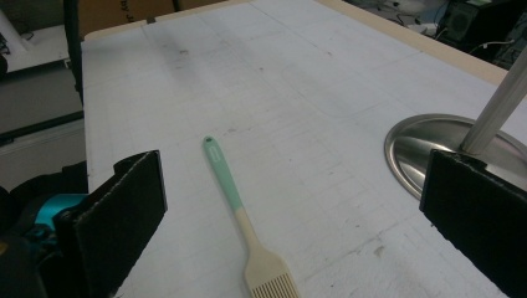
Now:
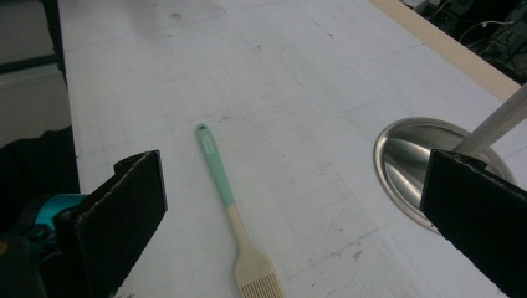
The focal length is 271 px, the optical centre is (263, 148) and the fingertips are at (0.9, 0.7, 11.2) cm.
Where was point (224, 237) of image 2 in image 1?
[233, 240]
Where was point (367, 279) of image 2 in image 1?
[393, 277]
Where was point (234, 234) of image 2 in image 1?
[243, 237]
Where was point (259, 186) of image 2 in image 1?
[267, 189]
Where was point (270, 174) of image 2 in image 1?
[278, 177]
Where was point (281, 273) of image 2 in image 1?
[296, 274]
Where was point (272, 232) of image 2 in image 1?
[284, 233]
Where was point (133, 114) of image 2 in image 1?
[143, 134]
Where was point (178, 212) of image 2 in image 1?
[185, 219]
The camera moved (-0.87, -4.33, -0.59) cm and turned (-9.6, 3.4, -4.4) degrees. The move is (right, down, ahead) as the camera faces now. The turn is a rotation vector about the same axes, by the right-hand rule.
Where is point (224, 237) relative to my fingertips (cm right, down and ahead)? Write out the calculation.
Same point in image 1: (233, 240)
Lens distortion: small
Without the rotation = (233, 240) rotated by (9.6, -3.4, 4.4) degrees = (213, 189)
Disparity in y = 189 − 237 = -48 px
Pixels from centre = 189 − 148 = 41 px
Depth = (focal length × move down − pixels from centre × move ahead) ÷ disparity = (271 × (-4.33) − 41 × (-0.59)) ÷ (-48) = (-1173.43 − (-24.19)) ÷ (-48) = -1149.24 ÷ (-48) = 23.9 cm
Right of the camera = (x − centre x) × depth ÷ focal length = (224 − 263) × 23.9 ÷ 271 = -3.4 cm
Down from the camera = (y − centre y) × depth ÷ focal length = (237 − 148) × 23.9 ÷ 271 = 7.8 cm
Offset = (right, down, depth) − fingertips = (-3.4, 7.8, 23.9) − (0.9, 0.7, 11.2) = (-4.3, 7.1, 12.7) cm
Would the fingertips close on that exact spot? no
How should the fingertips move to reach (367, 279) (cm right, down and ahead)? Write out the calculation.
Same point in image 1: (393, 277)
Lens distortion: small
Without the rotation = (393, 277) rotated by (9.6, -3.4, 4.4) degrees = (359, 231)
Disparity in y = 231 − 279 = -48 px
Pixels from centre = 231 − 148 = 83 px
Depth = (focal length × move down − pixels from centre × move ahead) ÷ disparity = (271 × (-4.33) − 83 × (-0.59)) ÷ (-48) = (-1173.43 − (-48.97)) ÷ (-48) = -1124.46 ÷ (-48) = 23.4 cm
Right of the camera = (x − centre x) × depth ÷ focal length = (367 − 263) × 23.4 ÷ 271 = 9.0 cm
Down from the camera = (y − centre y) × depth ÷ focal length = (279 − 148) × 23.4 ÷ 271 = 11.3 cm
Offset = (right, down, depth) − fingertips = (9.0, 11.3, 23.4) − (0.9, 0.7, 11.2) = (8.1, 10.6, 12.2) cm
Would the fingertips close on that exact spot? no
